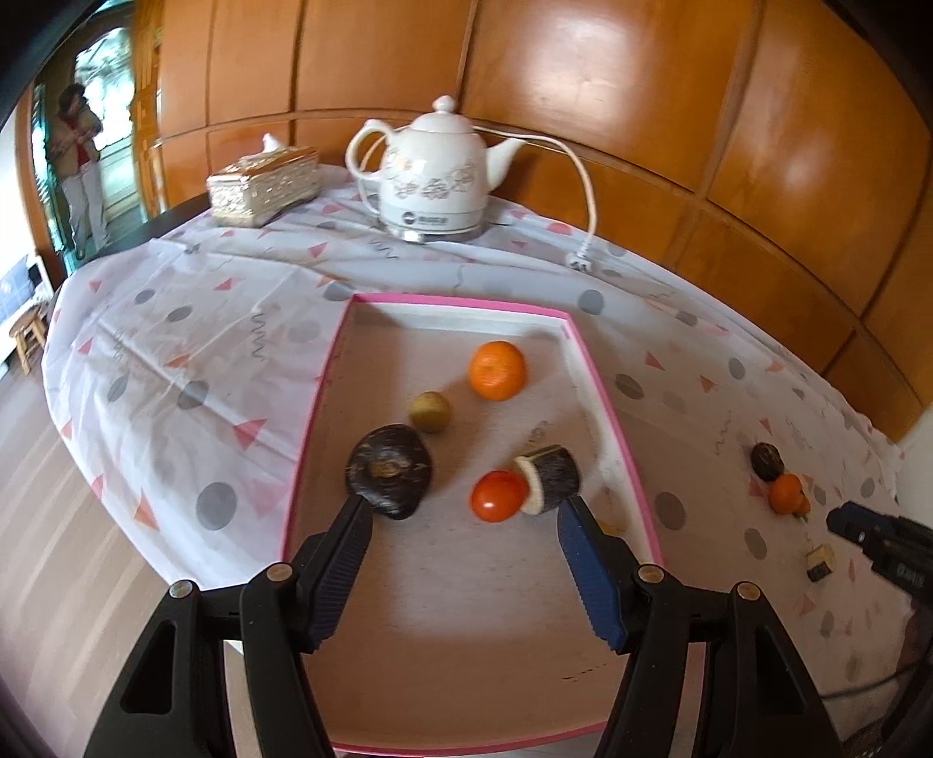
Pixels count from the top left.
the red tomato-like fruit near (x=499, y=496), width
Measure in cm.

around 3.2 cm

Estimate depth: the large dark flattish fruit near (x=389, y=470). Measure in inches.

around 7.0 in

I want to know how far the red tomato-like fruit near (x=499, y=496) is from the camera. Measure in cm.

around 17.8 cm

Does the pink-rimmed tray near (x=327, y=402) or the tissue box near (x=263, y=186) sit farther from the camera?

the tissue box

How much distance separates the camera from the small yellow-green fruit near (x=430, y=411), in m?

around 0.214 m

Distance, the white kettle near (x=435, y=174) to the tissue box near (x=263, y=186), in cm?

around 26.7 cm

